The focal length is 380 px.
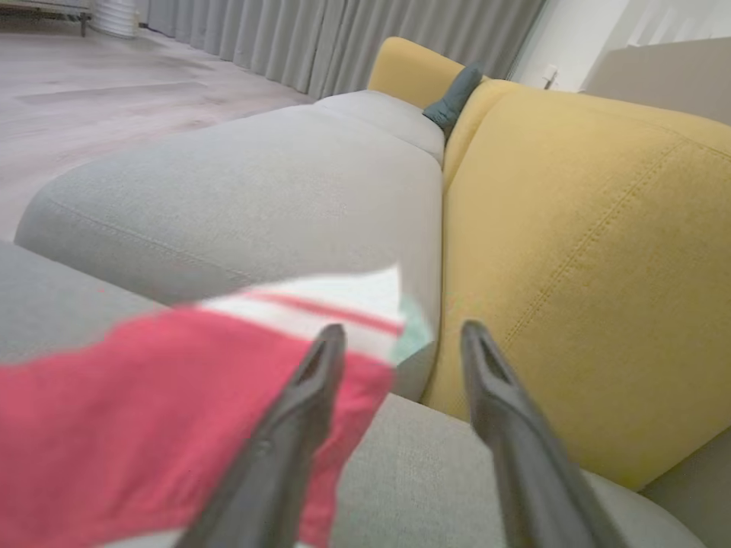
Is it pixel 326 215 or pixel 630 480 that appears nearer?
pixel 630 480

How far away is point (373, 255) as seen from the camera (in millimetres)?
564

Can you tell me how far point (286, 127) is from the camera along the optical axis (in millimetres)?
953

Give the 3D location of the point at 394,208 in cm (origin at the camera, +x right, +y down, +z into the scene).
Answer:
(5.7, -12.9, 75.1)

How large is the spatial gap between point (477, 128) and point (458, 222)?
658 mm

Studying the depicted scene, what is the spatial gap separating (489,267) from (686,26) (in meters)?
1.44

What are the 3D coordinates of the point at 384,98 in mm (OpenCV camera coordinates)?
(113, -978, 2175)

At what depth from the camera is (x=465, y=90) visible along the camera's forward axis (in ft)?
6.54

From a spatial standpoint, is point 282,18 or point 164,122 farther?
point 282,18

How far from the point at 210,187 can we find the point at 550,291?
0.47m

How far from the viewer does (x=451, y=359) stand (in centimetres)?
48.1

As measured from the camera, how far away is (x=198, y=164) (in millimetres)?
612

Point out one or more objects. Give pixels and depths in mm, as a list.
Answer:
- yellow cushion [633,266]: 309 mm

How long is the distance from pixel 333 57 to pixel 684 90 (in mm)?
3040

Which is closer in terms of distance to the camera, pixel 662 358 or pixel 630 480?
pixel 662 358

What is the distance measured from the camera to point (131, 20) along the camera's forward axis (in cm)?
286.4

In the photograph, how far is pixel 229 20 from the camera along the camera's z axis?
3313 millimetres

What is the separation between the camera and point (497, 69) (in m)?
3.05
